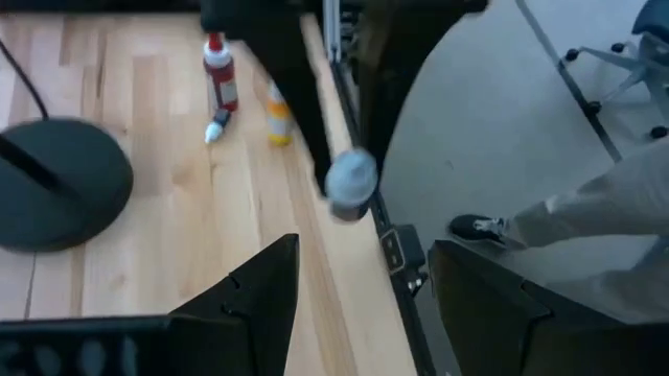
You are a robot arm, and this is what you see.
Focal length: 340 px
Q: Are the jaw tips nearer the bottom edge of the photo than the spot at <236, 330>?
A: No.
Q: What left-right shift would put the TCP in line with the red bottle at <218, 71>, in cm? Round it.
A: Left: 15 cm.
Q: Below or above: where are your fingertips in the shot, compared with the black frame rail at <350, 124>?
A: Below.
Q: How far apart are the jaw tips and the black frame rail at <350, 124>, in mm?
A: 389 mm.
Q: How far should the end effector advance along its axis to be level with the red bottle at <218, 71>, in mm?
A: 312 mm.
